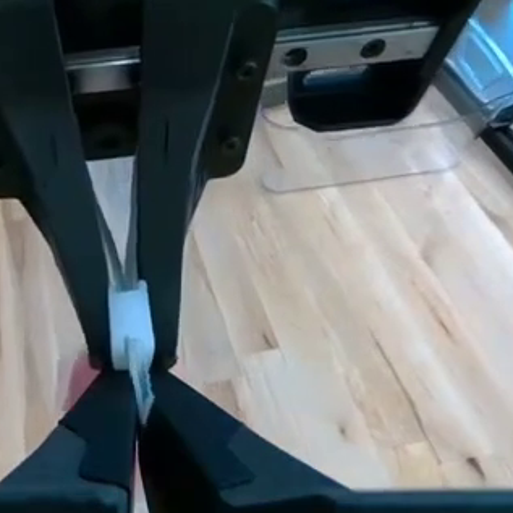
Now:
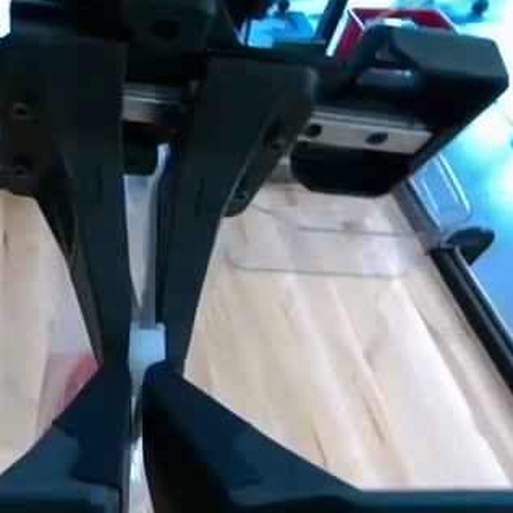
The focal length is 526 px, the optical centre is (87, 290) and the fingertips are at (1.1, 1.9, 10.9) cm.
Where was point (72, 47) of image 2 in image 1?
out of view
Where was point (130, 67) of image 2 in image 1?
[66, 23]
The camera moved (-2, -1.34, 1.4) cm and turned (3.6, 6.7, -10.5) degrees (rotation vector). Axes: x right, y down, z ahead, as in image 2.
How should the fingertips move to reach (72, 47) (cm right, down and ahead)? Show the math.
Same point in image 1: out of view, so can't triangulate
Depth by eye ≈ 11.7 cm
Right of the camera = (x − centre x) × depth ÷ focal length = (72 − 87) × 11.7 ÷ 526 = -0.3 cm
Down from the camera = (y − centre y) × depth ÷ focal length = (47 − 290) × 11.7 ÷ 526 = -5.4 cm
From the fingertips = (right, down, depth) − fingertips = (-0.3, -5.4, 11.7) − (1.1, 1.9, 10.9) = (-1.4, -7.3, 0.8) cm
Between the fingers? no
